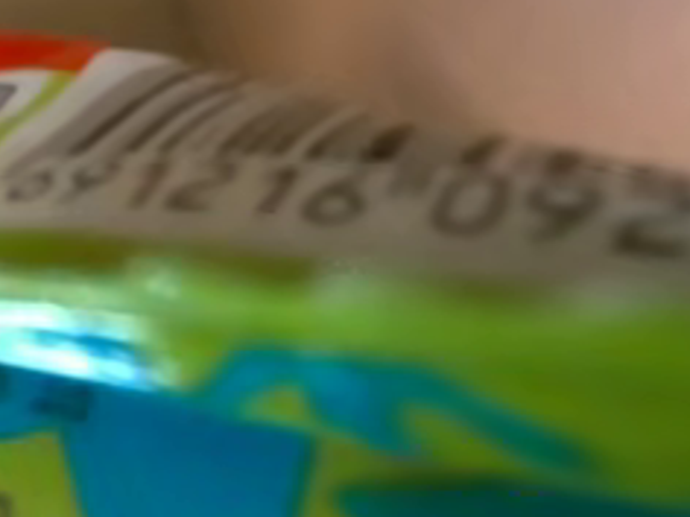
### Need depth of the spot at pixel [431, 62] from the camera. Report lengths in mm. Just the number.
418

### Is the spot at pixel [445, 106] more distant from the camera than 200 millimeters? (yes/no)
Yes

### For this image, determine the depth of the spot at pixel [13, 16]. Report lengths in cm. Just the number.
80

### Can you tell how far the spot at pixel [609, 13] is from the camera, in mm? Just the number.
303

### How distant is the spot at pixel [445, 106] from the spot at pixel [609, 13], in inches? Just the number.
5

